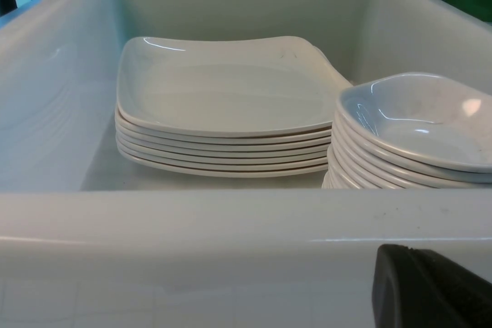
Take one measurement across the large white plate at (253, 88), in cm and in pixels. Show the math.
True size ≈ 23.6 cm
Edge pixels: (117, 87), (349, 86)
Apparent size = √((349 − 117)² + (87 − 86)²) = 232 px
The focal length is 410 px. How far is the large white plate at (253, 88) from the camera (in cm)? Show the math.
Depth = focal length × true size / apparent size = 410 × 23.6 / 232 = 41.7 cm
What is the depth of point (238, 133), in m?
0.353
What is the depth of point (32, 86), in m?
0.294
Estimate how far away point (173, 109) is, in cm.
40.7
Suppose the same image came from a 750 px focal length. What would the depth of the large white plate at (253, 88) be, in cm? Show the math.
Depth = focal length × true size / apparent size = 750 × 23.6 / 232 = 76.3 cm
